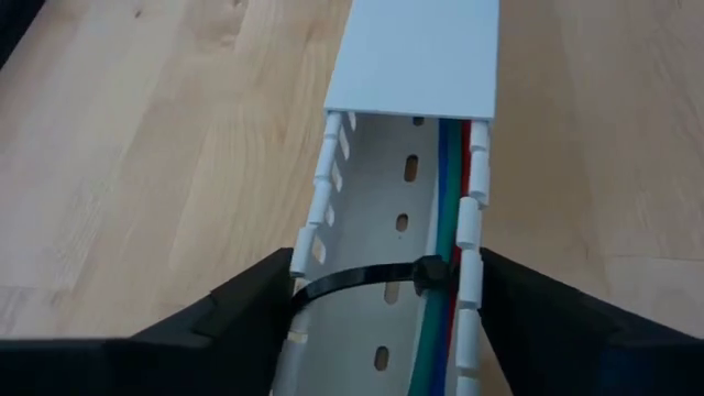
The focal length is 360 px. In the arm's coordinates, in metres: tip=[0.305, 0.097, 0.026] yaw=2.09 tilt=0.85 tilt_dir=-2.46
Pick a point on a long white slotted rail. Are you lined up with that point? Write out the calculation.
Long white slotted rail: pixel (374, 209)
Where the gripper would land if lowered vertically: (387, 263)
Error right in the picture ≈ -0.006 m
Error up in the picture ≈ 0.029 m
Picture right, in the arm's axes = (cos(yaw), sin(yaw)) = (cos(2.09), sin(2.09)) = (-0.496, 0.868)
Picture up, in the arm's axes = (-sin(yaw), cos(yaw)) = (-0.868, -0.496)
Move = error right × picture right + error up × picture up = -0.006 × (-0.496, 0.868) + 0.029 × (-0.868, -0.496) = (-0.022, -0.020) m
Goal = tip + move = (0.305, 0.097) + (-0.022, -0.020) = (0.283, 0.077) m
Distance to move = √((-0.022)² + (-0.020)²) = 0.030 m
Lined up (within 0.02 m)? 0.030 ≥ 0.02, so no
